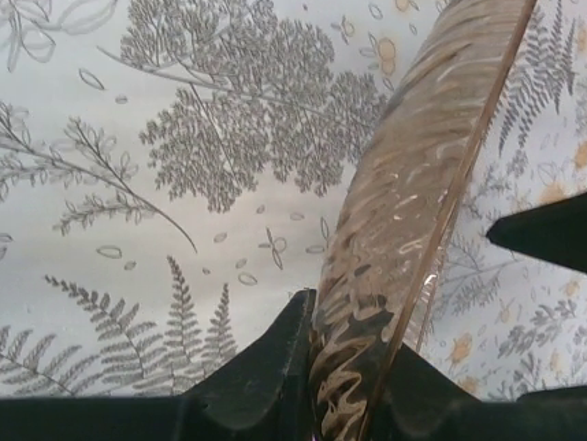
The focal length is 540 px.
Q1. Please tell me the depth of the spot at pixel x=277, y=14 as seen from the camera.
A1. 21.9cm

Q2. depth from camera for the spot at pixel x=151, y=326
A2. 21.3cm

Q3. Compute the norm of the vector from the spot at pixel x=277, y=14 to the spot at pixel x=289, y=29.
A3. 0.8cm

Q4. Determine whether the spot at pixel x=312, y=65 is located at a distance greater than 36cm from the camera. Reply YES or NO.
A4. NO

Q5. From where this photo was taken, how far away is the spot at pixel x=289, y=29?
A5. 22.3cm

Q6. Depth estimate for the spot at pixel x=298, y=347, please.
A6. 10.4cm

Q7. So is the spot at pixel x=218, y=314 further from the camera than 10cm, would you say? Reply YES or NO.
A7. YES

